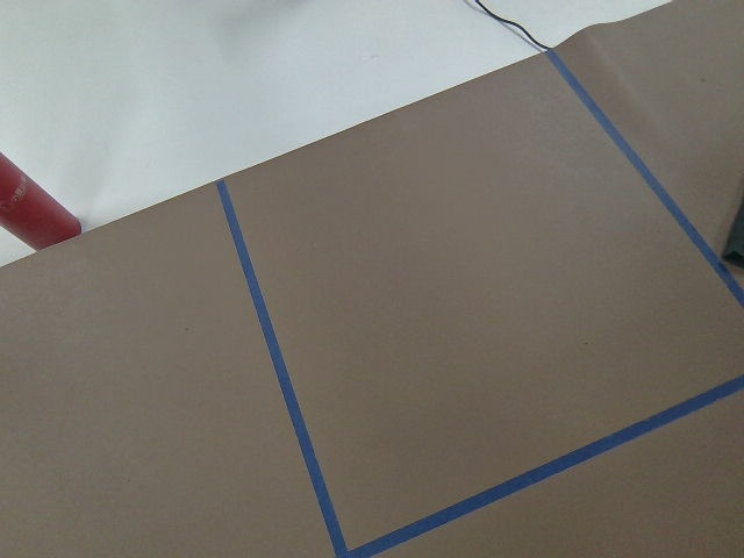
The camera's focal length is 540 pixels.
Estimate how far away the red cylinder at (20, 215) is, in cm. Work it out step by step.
True span: about 6.1 cm
Edge pixels: (8, 230), (43, 189)
Span in the image = sqrt((43 - 8)^2 + (230 - 189)^2) = 54 px
Depth = focal length * true span / span in the image = 540 * 6.1 / 54 = 61.0 cm
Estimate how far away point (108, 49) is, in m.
0.843
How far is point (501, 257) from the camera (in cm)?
51.9
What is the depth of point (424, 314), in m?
0.504
